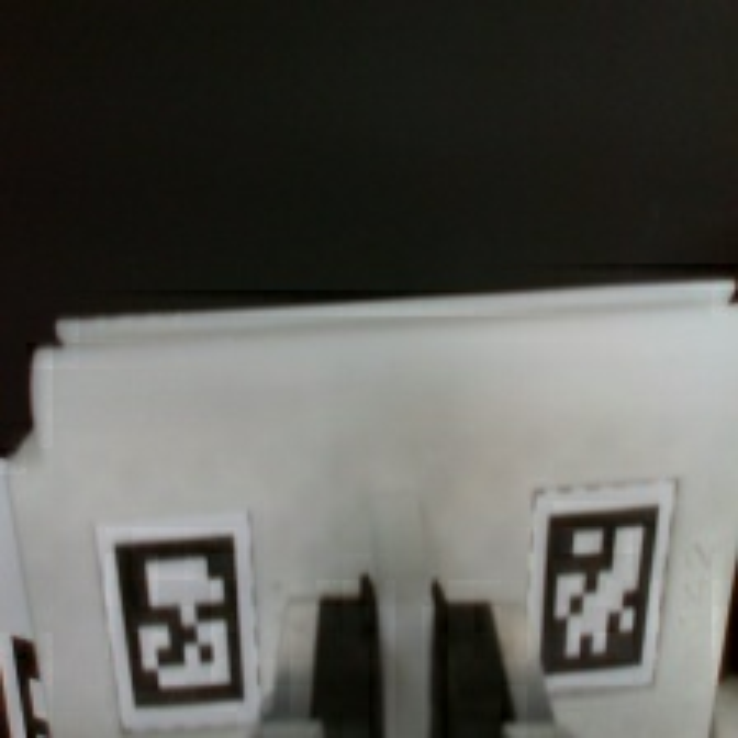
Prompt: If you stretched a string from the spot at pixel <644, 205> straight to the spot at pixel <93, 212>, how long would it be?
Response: That's roughly 17.3cm.

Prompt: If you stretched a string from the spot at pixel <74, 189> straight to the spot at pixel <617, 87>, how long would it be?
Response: That's roughly 17.1cm.

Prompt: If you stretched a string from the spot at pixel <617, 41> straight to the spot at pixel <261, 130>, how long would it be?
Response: That's roughly 10.2cm.

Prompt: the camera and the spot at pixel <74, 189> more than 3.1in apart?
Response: Yes.

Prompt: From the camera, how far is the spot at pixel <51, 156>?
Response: I'd estimate 17.4cm.

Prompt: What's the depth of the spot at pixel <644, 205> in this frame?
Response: Looks like 14.7cm.

